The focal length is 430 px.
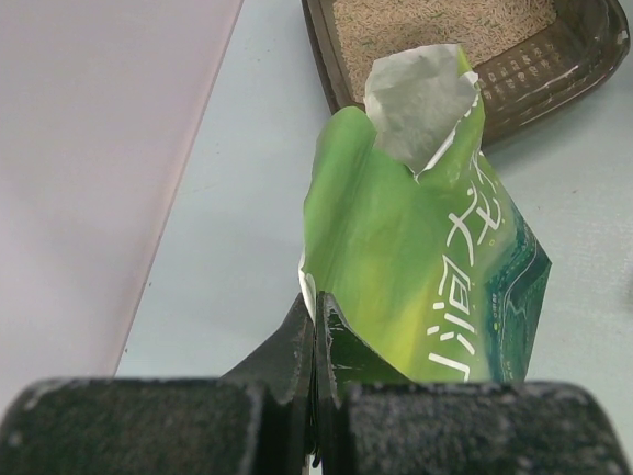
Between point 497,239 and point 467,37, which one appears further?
point 467,37

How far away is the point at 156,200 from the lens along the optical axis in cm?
60.1

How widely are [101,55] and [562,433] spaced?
1.958 ft

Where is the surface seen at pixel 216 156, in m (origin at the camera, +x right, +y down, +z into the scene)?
(-0.140, -0.114, 0.603)

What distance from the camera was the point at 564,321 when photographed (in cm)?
35.6

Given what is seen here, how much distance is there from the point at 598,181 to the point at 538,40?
13.5cm

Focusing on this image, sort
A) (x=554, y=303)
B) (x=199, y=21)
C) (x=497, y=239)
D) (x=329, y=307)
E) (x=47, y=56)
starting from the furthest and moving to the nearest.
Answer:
(x=199, y=21) → (x=47, y=56) → (x=554, y=303) → (x=497, y=239) → (x=329, y=307)

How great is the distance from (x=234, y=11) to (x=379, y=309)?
64.8 centimetres

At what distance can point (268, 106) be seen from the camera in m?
0.59

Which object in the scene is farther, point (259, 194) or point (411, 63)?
point (259, 194)

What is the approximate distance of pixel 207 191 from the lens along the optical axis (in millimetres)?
592

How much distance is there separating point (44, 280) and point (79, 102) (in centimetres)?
20.8

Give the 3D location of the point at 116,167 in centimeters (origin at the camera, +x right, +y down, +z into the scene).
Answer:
(-25.4, -8.9, 54.5)

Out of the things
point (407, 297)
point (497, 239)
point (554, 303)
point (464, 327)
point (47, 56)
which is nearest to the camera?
point (407, 297)

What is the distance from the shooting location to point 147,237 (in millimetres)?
598

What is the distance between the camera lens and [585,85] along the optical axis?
0.34 m

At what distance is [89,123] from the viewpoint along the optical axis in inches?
19.99

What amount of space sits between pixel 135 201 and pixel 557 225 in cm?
50.0

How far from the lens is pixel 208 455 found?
0.03 metres

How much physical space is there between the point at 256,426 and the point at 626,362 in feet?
1.29

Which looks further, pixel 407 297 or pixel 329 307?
pixel 407 297

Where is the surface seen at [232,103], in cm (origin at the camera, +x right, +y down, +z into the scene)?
(-12.2, -19.4, 62.1)

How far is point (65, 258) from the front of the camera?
0.51m
